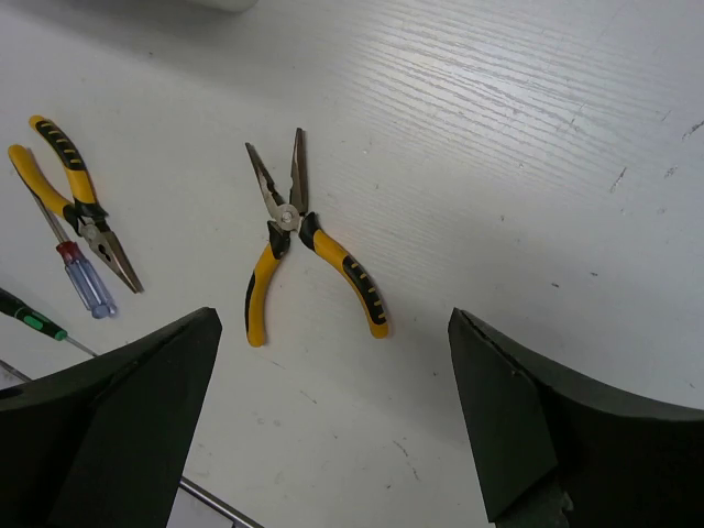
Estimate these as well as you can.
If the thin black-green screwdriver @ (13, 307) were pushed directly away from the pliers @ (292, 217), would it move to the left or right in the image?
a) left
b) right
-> a) left
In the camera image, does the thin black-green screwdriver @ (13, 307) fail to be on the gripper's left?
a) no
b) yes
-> a) no
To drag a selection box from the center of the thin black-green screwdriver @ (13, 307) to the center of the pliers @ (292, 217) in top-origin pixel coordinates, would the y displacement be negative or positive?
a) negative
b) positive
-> a) negative
